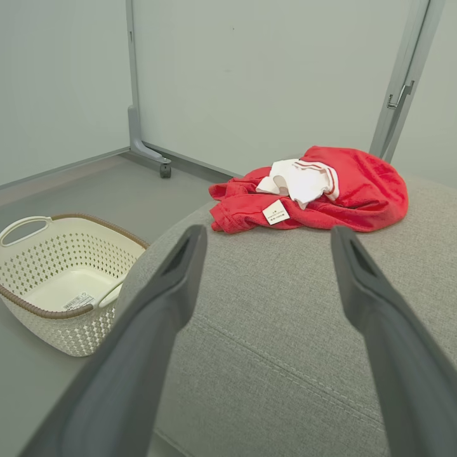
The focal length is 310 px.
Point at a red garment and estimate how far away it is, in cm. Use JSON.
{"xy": [354, 197], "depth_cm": 37.2}
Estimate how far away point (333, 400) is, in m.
0.241
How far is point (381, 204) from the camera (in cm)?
34.8
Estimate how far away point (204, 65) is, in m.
0.962
